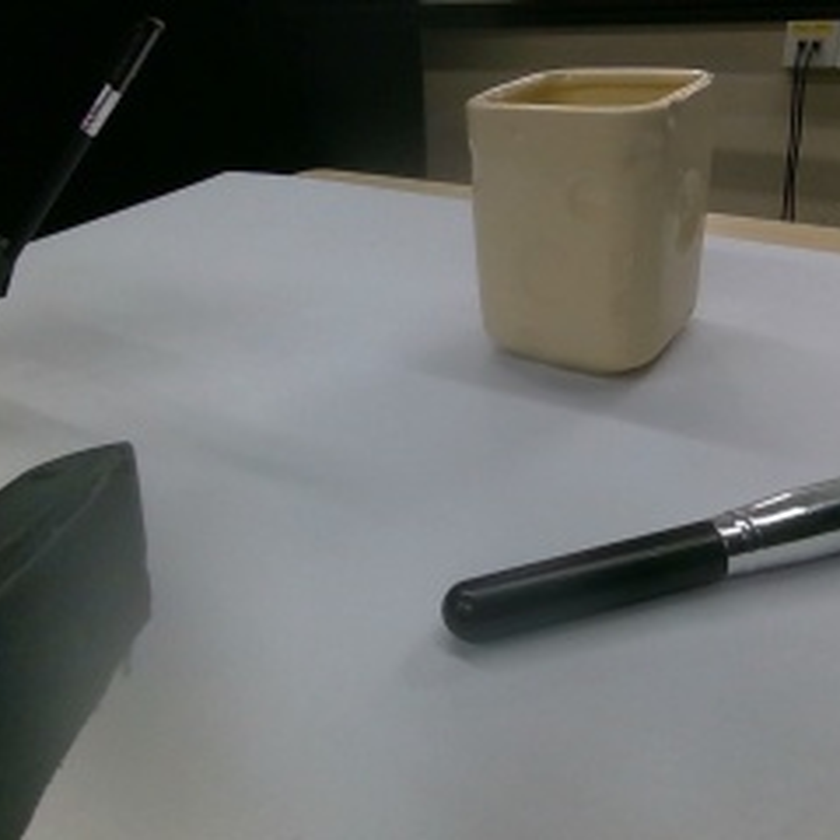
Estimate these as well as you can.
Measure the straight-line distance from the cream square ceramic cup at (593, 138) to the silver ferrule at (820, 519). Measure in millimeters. Best guess: 147 mm.
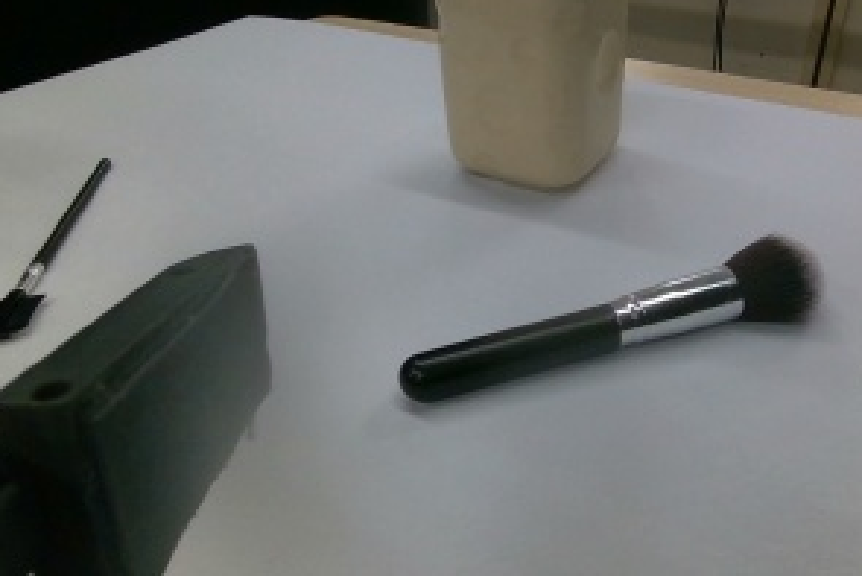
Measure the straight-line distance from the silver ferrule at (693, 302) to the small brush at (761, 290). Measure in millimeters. Best guess: 27 mm.
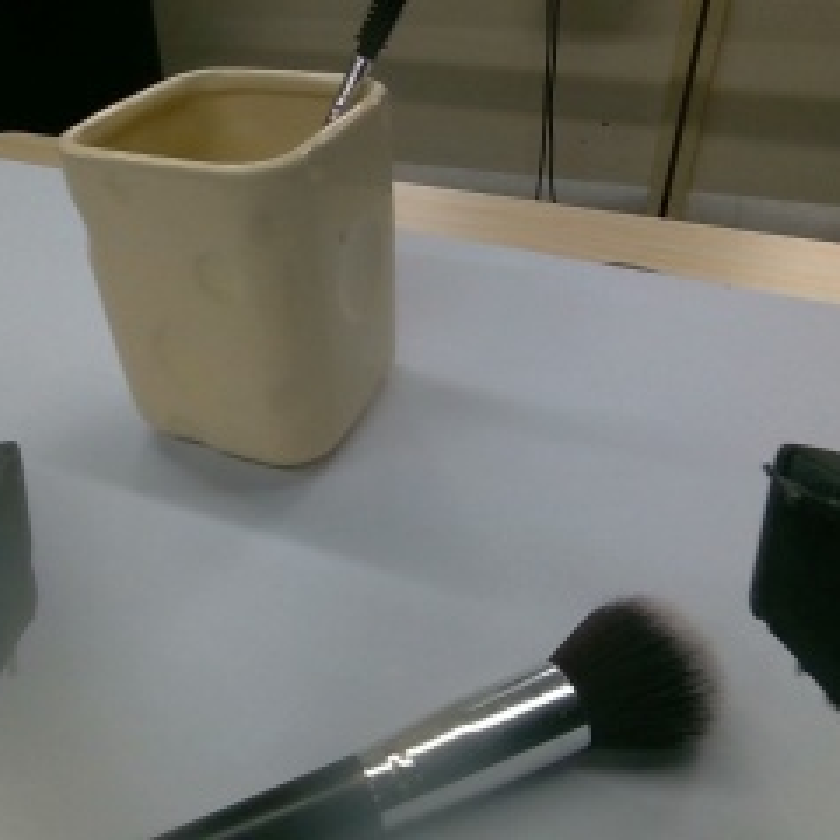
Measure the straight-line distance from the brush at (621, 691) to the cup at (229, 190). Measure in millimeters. Best guess: 151 mm.
